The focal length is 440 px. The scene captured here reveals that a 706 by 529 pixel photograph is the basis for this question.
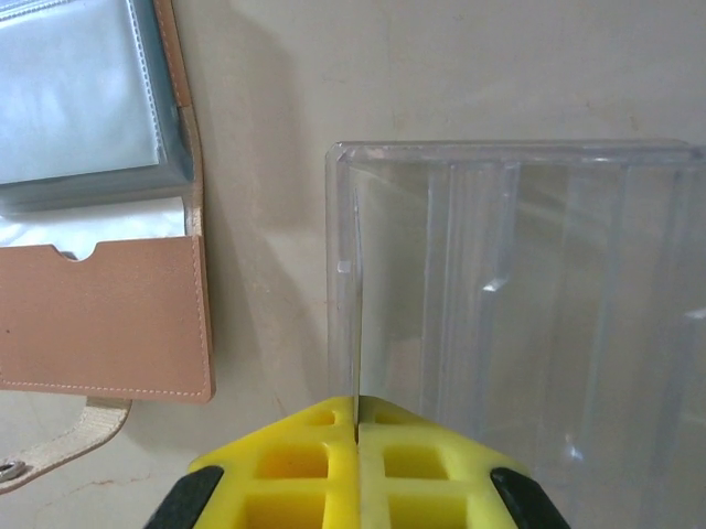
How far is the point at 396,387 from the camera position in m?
0.14

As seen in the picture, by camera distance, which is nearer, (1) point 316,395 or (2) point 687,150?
(2) point 687,150

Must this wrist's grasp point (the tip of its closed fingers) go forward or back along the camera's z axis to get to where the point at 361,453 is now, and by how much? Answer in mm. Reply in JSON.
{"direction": "back", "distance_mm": 27}

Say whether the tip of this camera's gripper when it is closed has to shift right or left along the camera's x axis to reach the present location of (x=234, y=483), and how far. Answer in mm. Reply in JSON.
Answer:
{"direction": "left", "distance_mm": 17}

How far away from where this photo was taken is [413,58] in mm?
121

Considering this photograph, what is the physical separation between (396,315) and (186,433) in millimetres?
107

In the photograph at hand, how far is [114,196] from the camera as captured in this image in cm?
14.7

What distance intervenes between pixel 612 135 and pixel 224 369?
0.15 m

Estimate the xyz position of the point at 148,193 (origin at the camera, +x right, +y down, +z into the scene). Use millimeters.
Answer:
(-67, -24, 143)

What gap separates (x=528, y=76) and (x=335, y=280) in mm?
81

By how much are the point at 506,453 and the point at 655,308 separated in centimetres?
6.3

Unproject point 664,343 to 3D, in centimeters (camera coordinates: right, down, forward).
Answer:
(8.8, 2.2, 12.1)

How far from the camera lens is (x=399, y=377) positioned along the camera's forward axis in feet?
0.47

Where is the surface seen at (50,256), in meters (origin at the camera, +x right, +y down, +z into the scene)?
(-0.113, -0.003, 0.161)

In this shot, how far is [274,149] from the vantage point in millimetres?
138

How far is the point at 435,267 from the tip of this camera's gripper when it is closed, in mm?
55

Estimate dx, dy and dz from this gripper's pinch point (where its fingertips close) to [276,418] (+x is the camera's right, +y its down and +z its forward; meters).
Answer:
(-0.030, 0.025, 0.070)

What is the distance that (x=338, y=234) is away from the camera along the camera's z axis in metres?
0.14

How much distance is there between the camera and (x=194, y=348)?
0.487ft

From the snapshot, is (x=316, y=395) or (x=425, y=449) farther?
(x=316, y=395)

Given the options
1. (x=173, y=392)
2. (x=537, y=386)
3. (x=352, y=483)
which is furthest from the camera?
(x=173, y=392)

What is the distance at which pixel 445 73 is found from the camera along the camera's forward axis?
119 millimetres

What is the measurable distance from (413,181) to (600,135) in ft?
0.17

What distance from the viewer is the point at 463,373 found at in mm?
136

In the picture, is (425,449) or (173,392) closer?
(425,449)

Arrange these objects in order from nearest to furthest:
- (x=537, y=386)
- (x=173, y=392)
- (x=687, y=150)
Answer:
(x=687, y=150) < (x=537, y=386) < (x=173, y=392)

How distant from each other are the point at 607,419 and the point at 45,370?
0.660 ft
